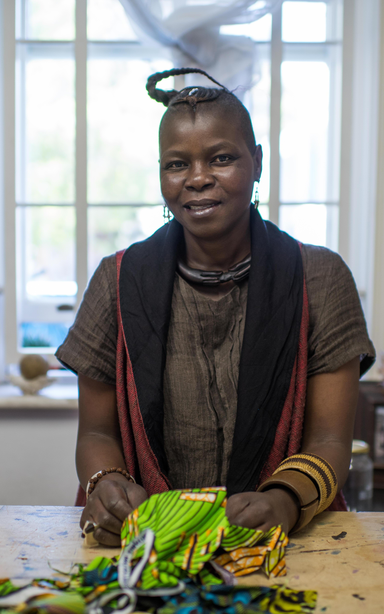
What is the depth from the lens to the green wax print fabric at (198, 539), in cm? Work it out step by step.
Opposite edges: (121, 542), (281, 529)
Actual size parallel to the image plane ≈ 20.6 cm
Size in pixels = √((281 − 121)² + (542 − 529)²) = 161 px
Focal length ≈ 560 px
Distance from the camera = focal length × actual size / size in pixels = 560 × 20.6 / 161 = 71.7 cm
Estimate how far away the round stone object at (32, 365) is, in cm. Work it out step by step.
Opposite edges: (19, 366), (49, 366)
Actual size parallel to the image plane ≈ 12.6 cm
Size in pixels = 49 − 19 = 30 px
Distance from the camera = focal length × actual size / size in pixels = 560 × 12.6 / 30 = 235.2 cm
